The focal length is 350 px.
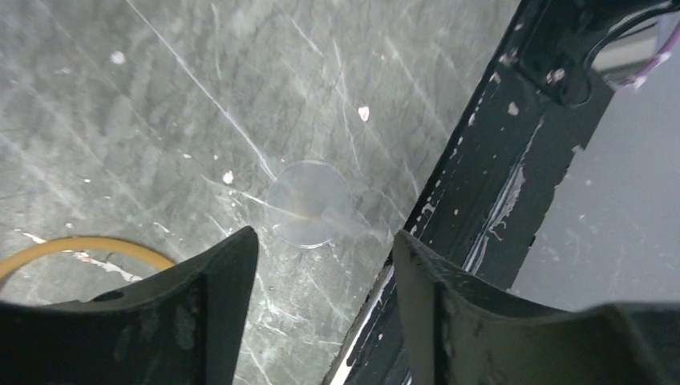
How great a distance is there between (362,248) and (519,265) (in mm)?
150

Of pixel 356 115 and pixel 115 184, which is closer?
pixel 115 184

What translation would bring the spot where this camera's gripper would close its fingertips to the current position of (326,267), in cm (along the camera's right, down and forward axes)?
(-0.3, 3.7, 10.8)

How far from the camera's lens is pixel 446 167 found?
0.279 m

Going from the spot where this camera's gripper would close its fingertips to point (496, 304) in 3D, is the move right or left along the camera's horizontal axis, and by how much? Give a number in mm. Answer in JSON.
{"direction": "right", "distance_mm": 39}

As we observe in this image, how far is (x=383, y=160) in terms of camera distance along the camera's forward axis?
0.862 ft

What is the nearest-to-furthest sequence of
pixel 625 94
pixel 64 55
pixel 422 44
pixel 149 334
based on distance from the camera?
pixel 149 334, pixel 64 55, pixel 422 44, pixel 625 94

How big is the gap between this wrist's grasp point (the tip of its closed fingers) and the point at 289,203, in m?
0.100

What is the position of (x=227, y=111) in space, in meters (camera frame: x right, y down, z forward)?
(-0.073, -0.055, 0.226)

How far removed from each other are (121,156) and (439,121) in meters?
0.224

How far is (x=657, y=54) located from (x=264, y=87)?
1.223 ft

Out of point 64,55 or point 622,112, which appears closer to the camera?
point 64,55

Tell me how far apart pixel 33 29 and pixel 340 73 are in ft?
0.592

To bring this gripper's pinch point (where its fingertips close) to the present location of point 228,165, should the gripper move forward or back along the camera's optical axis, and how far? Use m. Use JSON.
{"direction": "forward", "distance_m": 0.081}

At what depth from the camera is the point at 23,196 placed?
19.8cm

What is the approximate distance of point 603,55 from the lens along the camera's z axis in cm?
31.1

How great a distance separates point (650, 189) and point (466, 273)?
38.3cm

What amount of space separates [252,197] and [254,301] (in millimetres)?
74

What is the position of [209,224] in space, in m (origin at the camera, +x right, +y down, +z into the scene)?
(-0.086, 0.020, 0.230)

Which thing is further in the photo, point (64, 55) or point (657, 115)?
point (657, 115)

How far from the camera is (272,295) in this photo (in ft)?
0.811

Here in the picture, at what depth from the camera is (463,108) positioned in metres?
0.279

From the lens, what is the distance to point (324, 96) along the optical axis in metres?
0.244

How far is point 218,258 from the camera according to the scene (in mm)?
104

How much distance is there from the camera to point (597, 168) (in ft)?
1.067

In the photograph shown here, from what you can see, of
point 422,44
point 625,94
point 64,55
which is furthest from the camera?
point 625,94

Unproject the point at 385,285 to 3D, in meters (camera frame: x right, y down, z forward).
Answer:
(0.036, 0.071, 0.273)
